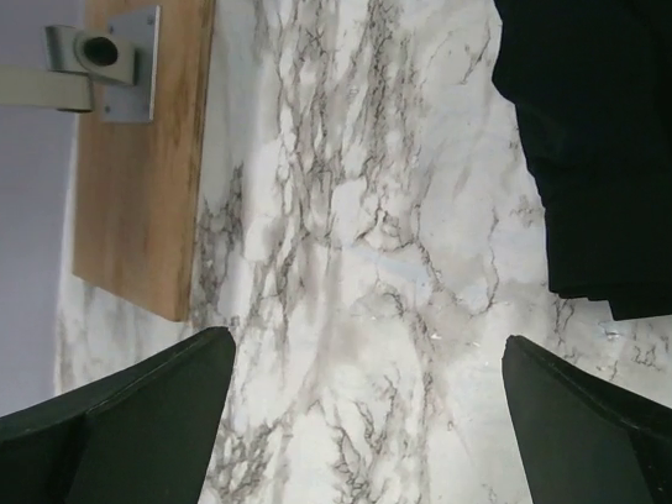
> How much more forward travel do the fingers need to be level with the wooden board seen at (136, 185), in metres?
About 0.286 m
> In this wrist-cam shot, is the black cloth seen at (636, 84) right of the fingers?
Yes
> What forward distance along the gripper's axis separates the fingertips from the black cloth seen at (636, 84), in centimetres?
About 8.7 cm
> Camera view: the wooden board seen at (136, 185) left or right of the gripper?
Left
